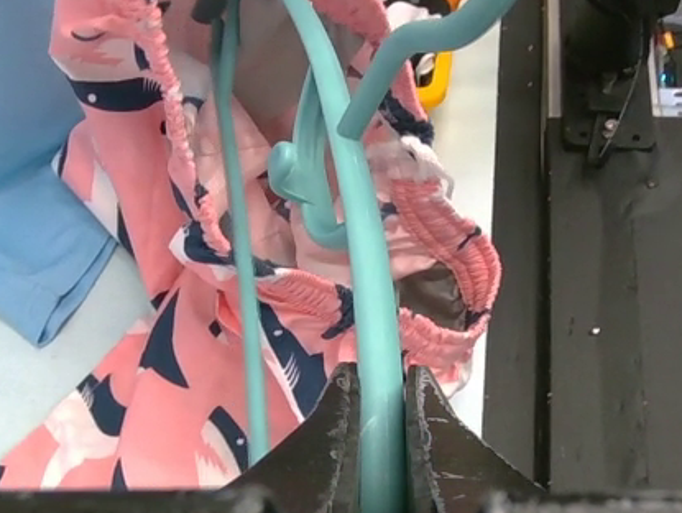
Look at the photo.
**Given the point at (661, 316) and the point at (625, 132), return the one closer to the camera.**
point at (661, 316)

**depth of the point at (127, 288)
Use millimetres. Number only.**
481

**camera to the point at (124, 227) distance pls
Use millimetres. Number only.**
473

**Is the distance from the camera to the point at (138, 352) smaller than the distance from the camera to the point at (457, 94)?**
Yes.

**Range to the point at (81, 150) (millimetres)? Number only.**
490

